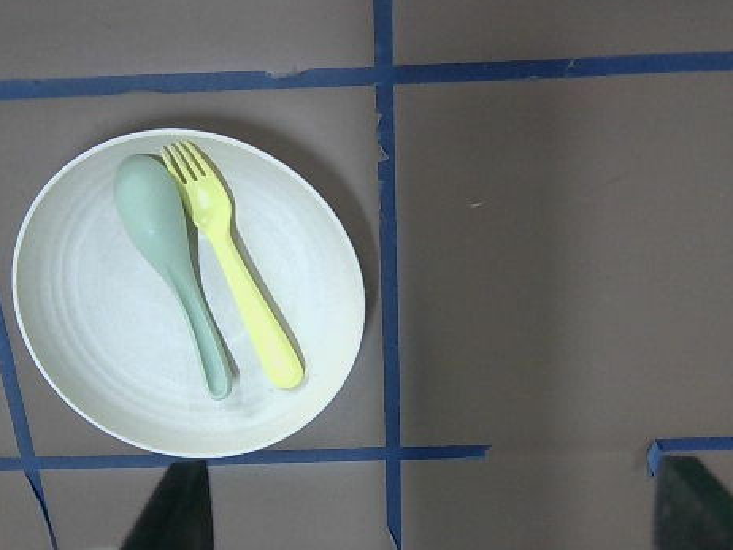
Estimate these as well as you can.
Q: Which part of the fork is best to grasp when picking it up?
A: Its handle
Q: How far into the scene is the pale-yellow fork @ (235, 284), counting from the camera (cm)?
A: 43.4 cm
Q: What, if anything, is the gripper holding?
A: The gripper isn't holding anything.
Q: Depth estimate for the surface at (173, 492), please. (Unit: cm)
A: 12.7 cm
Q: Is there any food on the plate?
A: No, there isn't
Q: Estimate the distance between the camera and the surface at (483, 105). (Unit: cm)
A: 40.8 cm
